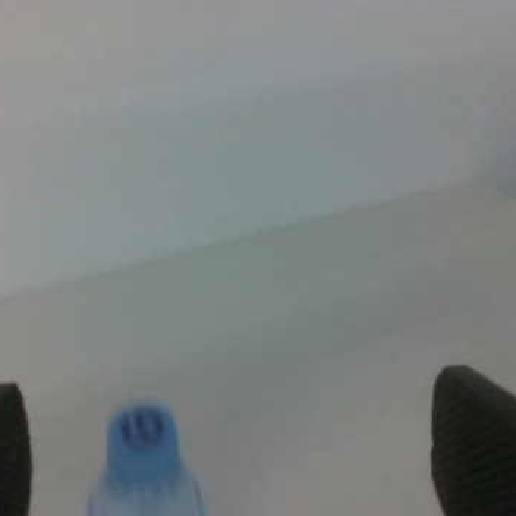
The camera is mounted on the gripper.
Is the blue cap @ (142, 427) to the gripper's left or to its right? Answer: left
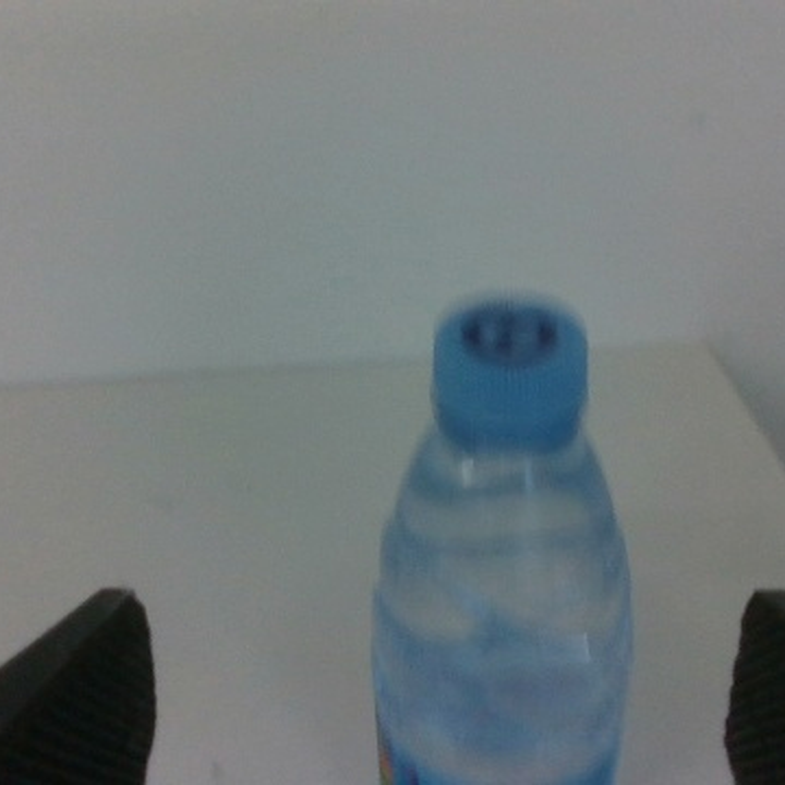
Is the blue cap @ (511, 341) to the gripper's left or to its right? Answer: right
